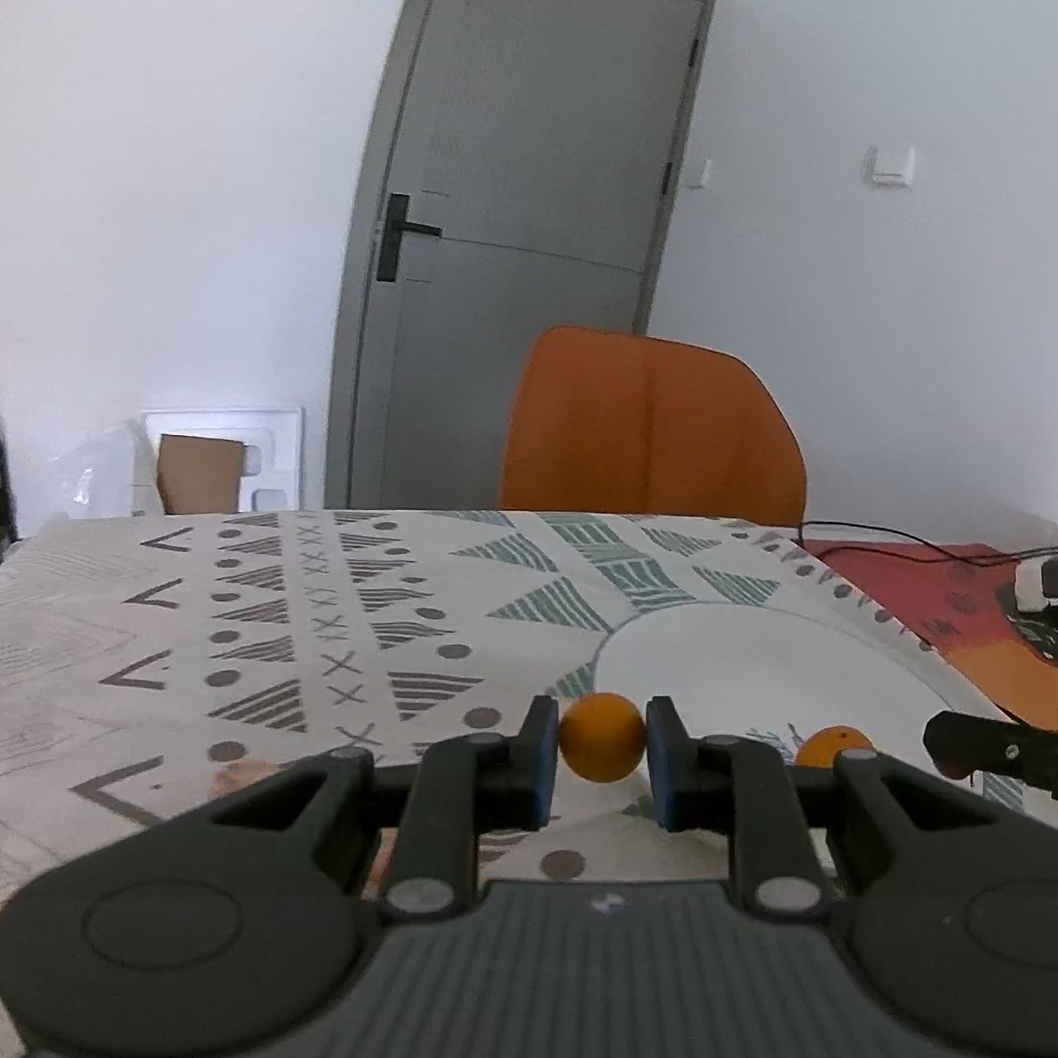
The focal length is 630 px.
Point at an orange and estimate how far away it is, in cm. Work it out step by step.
Pixel: (600, 728)
Edges: (601, 693), (601, 782)
Apparent size = 782 - 693 = 89 px
Actual size ≈ 2.0 cm
Depth = focal length × actual size / apparent size = 630 × 2.0 / 89 = 14.2 cm
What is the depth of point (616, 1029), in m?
0.04
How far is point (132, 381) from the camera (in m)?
1.23
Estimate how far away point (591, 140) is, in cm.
146.4
